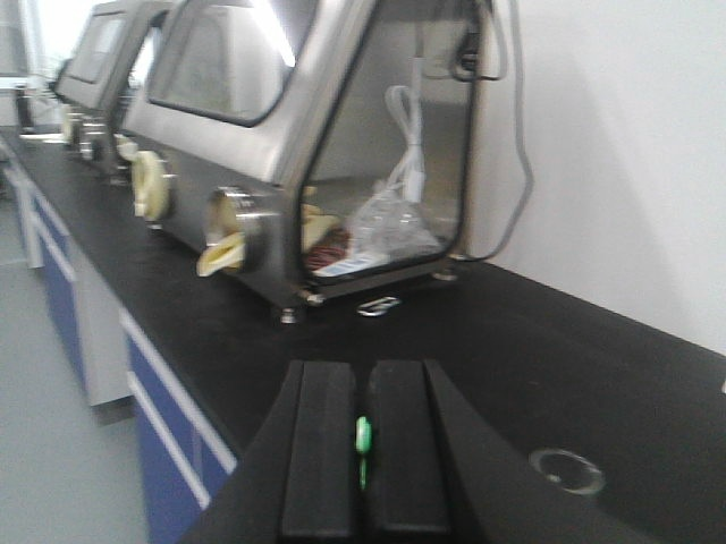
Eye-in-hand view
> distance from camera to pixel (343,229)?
102.1 cm.
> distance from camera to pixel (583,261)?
106.3 cm.
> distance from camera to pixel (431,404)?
10.3 cm.
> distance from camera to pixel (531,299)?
105.7 cm.
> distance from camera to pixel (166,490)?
104.4 cm.
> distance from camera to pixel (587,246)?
105.5 cm.
